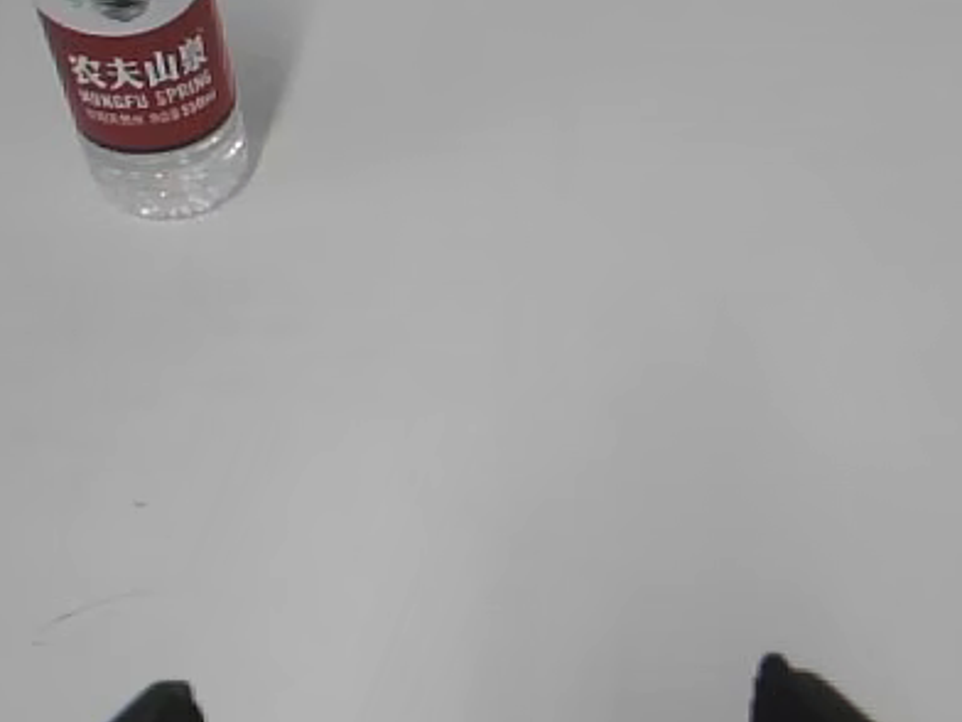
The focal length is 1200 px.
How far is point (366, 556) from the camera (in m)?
0.392
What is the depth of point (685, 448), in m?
0.418
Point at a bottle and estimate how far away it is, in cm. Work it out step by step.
Location: (131, 20)
Edge pixels: (68, 92), (226, 56)
Apparent span = √((226 − 68)² + (92 − 56)²) = 162 px
Real span ≈ 5.9 cm
Depth = focal length × real span ÷ apparent span = 1200 × 5.9 ÷ 162 = 43.7 cm
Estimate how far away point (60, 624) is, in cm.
37.6
